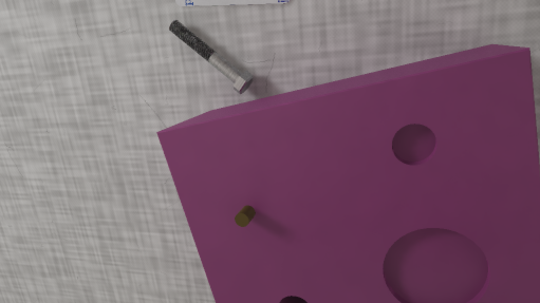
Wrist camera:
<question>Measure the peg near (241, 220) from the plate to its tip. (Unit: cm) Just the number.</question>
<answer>0.7</answer>
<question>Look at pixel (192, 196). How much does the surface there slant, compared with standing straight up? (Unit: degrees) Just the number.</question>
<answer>90</answer>
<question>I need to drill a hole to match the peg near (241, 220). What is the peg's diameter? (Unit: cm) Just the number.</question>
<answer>0.5</answer>
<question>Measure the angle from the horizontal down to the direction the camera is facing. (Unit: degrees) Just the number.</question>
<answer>66</answer>
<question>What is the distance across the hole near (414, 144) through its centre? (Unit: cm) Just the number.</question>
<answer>1.4</answer>
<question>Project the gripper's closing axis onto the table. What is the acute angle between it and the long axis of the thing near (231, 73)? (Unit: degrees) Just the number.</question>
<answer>37</answer>
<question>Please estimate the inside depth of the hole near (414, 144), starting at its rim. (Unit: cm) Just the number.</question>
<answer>0.4</answer>
